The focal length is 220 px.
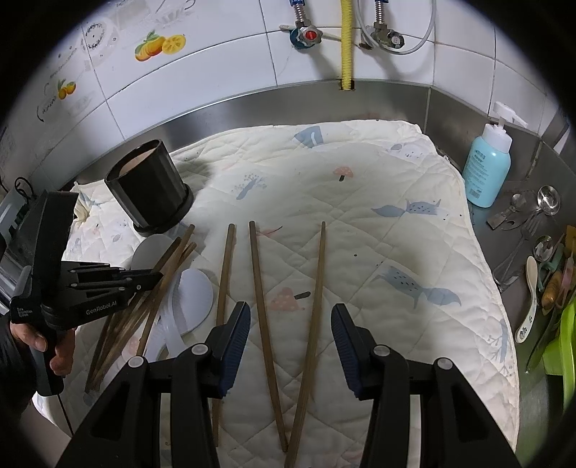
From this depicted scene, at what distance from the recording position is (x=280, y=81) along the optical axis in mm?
306

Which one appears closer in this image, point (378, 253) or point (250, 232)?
point (378, 253)

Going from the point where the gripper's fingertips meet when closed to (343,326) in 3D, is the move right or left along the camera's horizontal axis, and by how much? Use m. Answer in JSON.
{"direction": "right", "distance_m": 0.023}

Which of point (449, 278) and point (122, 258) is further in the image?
point (122, 258)

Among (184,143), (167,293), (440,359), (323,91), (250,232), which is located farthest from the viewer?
(184,143)

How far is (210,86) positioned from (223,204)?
0.227 meters

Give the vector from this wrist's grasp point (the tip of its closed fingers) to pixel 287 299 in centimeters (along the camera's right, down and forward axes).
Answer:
(-0.3, 1.0, 6.8)

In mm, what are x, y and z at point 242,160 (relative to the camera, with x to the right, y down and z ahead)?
(-82, -154, 358)

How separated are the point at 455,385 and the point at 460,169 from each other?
1.307 feet

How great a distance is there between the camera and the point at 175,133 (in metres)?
0.328

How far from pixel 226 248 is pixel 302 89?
0.954 feet

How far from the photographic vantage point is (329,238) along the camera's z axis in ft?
0.762

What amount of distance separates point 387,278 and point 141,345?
254 mm

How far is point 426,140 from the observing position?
0.974 ft

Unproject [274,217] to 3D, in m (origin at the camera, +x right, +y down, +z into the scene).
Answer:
(-0.018, -0.037, 0.266)

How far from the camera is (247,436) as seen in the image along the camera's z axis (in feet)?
0.412

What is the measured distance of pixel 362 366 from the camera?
6.9 centimetres

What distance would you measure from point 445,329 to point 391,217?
0.138m

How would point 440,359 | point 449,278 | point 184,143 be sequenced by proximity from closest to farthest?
1. point 440,359
2. point 449,278
3. point 184,143

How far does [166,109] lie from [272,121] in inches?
8.21

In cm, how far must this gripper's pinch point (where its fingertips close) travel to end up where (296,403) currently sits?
8.4

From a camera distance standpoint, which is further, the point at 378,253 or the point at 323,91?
the point at 323,91

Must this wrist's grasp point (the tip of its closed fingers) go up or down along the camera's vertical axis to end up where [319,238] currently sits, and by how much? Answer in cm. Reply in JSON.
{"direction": "up", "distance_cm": 4.7}

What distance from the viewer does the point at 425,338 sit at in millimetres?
153

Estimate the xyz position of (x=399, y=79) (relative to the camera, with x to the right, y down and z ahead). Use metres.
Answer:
(0.215, -0.330, 0.295)

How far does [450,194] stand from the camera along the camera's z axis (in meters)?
0.218

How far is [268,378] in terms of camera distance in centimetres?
15.4
